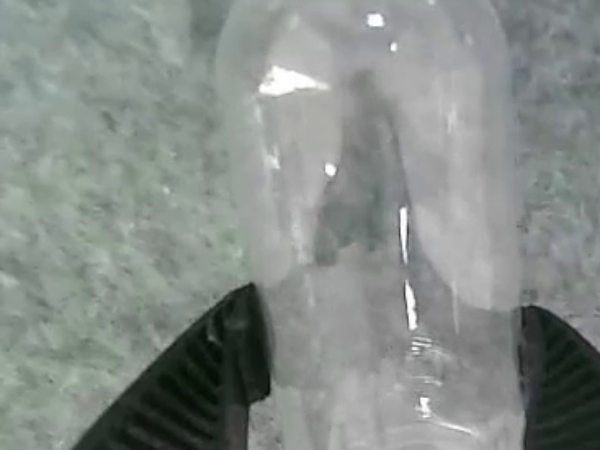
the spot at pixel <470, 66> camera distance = 11 centimetres.
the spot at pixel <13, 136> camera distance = 14 centimetres.
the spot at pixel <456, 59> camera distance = 11 centimetres.
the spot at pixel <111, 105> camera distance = 13 centimetres.
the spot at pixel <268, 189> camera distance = 12 centimetres.
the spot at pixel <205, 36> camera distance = 13 centimetres.
